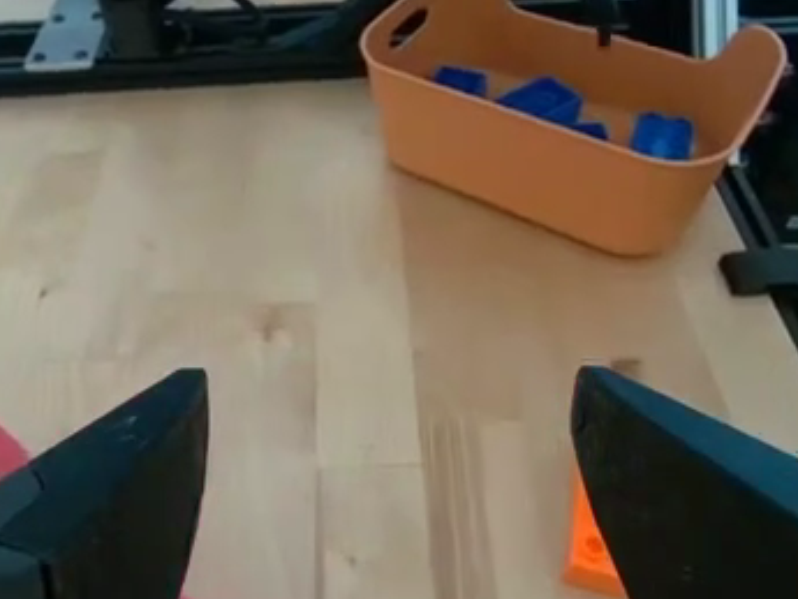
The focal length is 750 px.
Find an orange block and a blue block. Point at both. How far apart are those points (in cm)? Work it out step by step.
Orange block: pixel (588, 570), depth ≈ 27.9 cm
Blue block: pixel (537, 95), depth ≈ 46.8 cm
Offset across the image ≈ 22.8 cm
Depth offset = 46.8 − 27.9 = 18.9 cm
Straight-line distance = √(offset across the image² + depth offset²) = √(22.8² + 18.9²) = 29.6 cm
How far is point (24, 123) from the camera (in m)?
0.521
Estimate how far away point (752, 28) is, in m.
0.405
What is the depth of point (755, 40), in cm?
40.3
